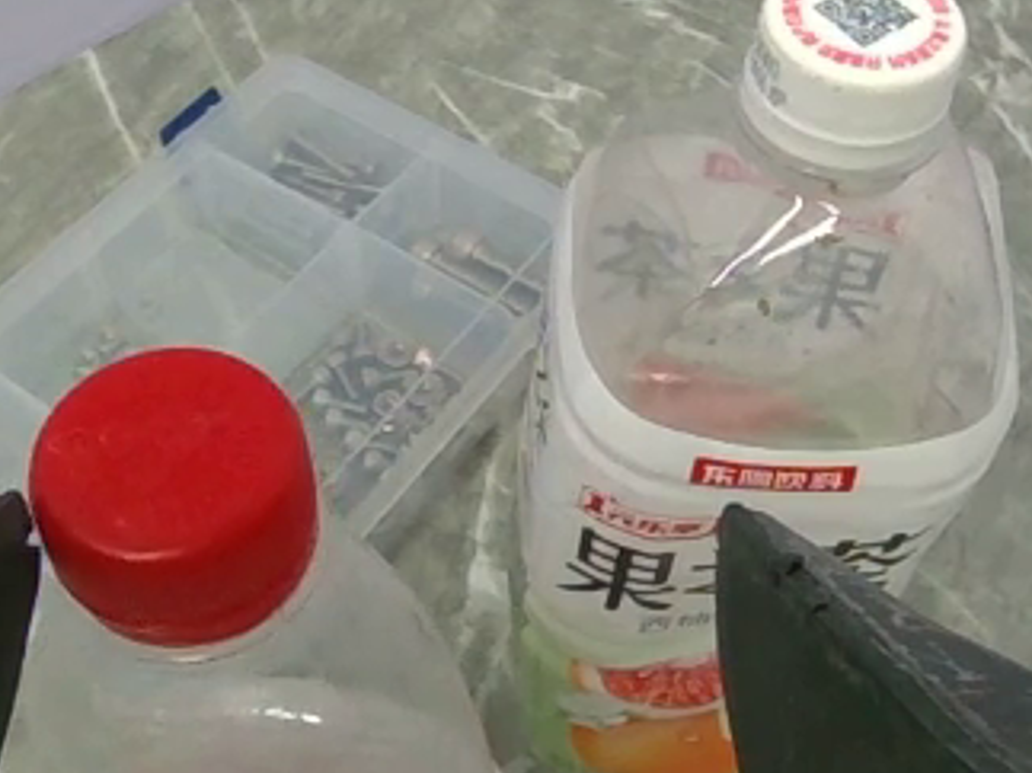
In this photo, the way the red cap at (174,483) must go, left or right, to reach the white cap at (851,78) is right.
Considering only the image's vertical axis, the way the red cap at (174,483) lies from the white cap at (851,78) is down.
